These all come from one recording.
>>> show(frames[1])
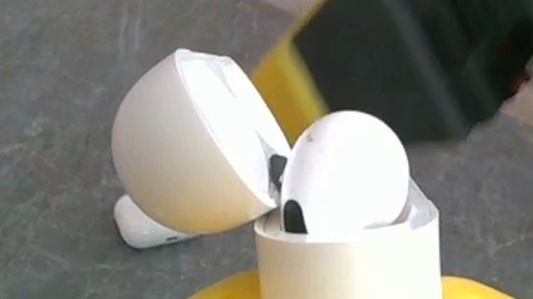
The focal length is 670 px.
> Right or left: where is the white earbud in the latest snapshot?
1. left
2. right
2
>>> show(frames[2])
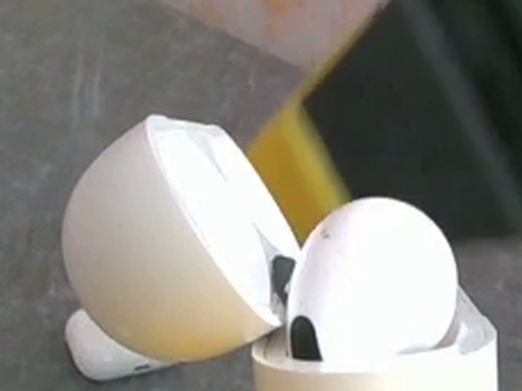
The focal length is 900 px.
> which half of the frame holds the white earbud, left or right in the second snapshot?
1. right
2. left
1
